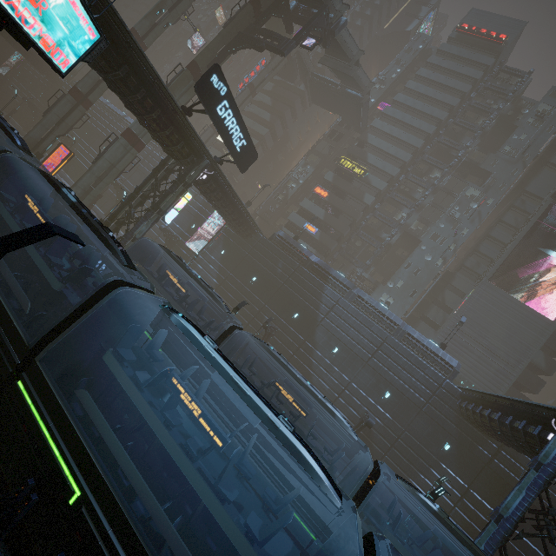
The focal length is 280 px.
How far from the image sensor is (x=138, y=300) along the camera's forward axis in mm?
8227

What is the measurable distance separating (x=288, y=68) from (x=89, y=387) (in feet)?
203

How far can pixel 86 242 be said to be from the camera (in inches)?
813

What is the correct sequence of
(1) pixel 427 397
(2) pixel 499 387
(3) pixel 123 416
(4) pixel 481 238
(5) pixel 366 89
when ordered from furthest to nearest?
(4) pixel 481 238
(5) pixel 366 89
(2) pixel 499 387
(1) pixel 427 397
(3) pixel 123 416

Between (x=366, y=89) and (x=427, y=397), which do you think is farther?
(x=366, y=89)

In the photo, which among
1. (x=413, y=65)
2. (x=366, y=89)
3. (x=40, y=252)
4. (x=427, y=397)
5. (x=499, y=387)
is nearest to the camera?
(x=40, y=252)

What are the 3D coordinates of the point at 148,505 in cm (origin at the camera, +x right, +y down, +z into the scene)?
(-259, 456, 558)

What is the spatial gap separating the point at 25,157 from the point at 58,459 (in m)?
36.9

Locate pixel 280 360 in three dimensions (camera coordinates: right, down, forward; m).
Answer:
(0.10, 3.94, 13.21)

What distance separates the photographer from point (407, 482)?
1096 cm

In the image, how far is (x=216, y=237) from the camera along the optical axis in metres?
35.7

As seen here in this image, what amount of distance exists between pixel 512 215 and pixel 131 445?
5329 centimetres

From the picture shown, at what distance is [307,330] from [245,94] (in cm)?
4004

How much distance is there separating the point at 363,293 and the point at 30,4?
29330 mm

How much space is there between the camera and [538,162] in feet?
143

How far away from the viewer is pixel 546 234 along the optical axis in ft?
169

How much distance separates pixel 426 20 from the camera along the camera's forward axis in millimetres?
59031

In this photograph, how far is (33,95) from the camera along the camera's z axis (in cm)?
5447

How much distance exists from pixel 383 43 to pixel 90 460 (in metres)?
81.4

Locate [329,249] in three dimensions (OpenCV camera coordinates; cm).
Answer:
(786, -429, 4225)

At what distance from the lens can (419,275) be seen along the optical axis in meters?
40.5

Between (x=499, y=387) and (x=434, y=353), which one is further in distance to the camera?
(x=499, y=387)

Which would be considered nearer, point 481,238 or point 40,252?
point 40,252
